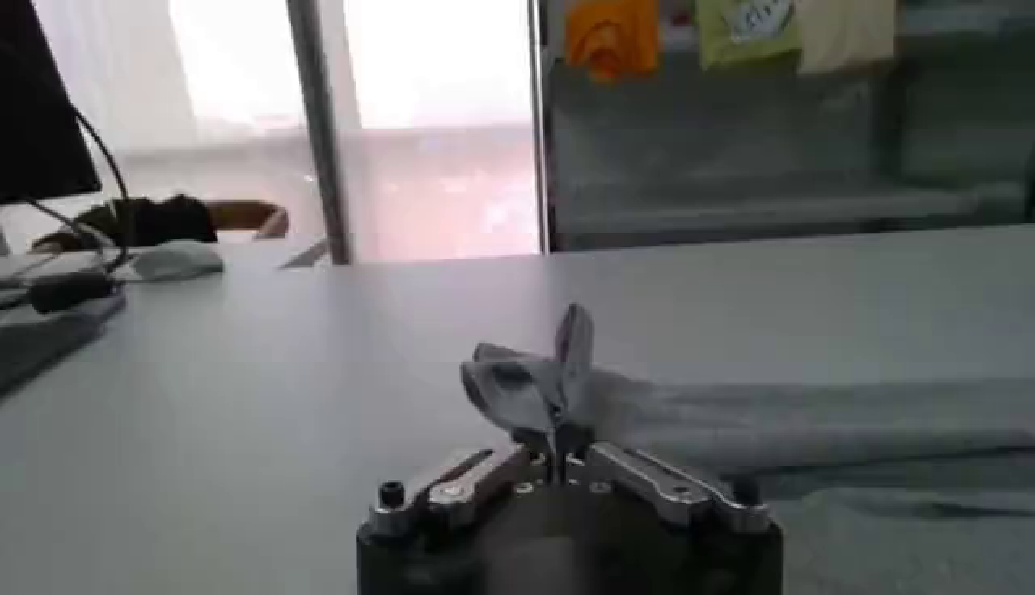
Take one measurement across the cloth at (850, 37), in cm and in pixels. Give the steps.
Actual size: about 18.5 cm
Endpoints: (801, 37), (893, 37)
Apparent size = 893 - 801 = 92 px
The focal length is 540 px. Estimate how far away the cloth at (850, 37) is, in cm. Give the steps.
Distance from the camera = focal length * actual size / apparent size = 540 * 18.5 / 92 = 108.6 cm
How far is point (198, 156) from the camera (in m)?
1.761
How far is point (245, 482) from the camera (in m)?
0.262
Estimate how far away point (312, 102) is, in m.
1.672
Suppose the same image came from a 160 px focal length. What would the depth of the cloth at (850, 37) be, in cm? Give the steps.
Distance from the camera = focal length * actual size / apparent size = 160 * 18.5 / 92 = 32.2 cm
